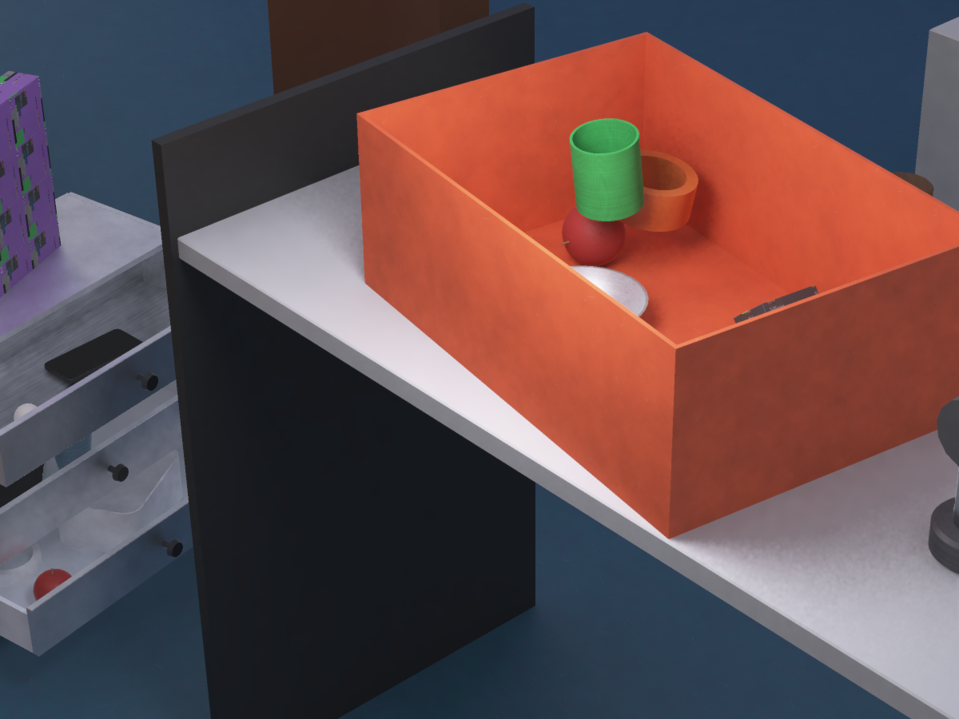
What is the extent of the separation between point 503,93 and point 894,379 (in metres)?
0.61

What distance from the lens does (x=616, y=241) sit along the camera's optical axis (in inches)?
102.93

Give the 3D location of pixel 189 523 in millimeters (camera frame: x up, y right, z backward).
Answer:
(-253, -448, -3461)

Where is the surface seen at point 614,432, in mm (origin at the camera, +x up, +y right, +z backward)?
(-73, 134, -2230)

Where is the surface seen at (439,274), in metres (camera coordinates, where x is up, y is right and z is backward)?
(0.093, -0.044, -2.459)

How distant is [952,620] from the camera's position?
6.850 feet

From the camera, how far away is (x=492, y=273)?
7.711 ft

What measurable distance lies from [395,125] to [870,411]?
64.4 cm

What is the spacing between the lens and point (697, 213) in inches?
106.61

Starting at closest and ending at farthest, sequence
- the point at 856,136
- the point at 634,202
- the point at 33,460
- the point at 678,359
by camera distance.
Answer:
the point at 678,359 → the point at 634,202 → the point at 33,460 → the point at 856,136

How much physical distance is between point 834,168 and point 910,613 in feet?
1.86

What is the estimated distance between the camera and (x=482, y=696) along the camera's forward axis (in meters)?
3.35

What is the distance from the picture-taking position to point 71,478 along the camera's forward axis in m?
3.36

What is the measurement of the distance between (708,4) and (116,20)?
57.25 inches

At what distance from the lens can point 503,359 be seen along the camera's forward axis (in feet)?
7.83

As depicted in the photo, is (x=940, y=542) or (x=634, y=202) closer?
(x=940, y=542)

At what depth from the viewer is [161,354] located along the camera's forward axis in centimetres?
330.1

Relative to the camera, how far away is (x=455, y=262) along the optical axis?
2415 millimetres

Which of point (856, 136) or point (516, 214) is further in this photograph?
point (856, 136)

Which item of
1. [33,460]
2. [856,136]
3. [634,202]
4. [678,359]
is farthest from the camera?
[856,136]

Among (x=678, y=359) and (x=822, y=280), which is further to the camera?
(x=822, y=280)

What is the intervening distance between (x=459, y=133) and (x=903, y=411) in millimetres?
629

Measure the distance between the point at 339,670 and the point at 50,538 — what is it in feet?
1.82
